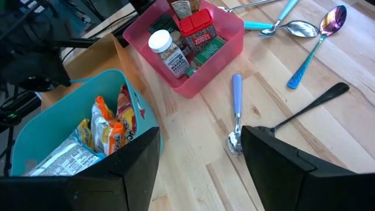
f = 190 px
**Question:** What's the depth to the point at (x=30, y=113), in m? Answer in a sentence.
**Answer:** The range from the camera to the point at (x=30, y=113) is 0.642 meters.

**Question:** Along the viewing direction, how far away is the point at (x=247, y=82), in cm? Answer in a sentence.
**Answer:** From where the picture was taken, the point at (x=247, y=82) is about 37.3 centimeters away.

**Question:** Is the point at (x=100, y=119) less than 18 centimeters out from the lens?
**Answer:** no

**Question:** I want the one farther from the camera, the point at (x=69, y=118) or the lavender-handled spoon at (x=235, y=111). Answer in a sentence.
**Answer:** Looking at the point at (x=69, y=118) and the lavender-handled spoon at (x=235, y=111), the one further back is the point at (x=69, y=118).

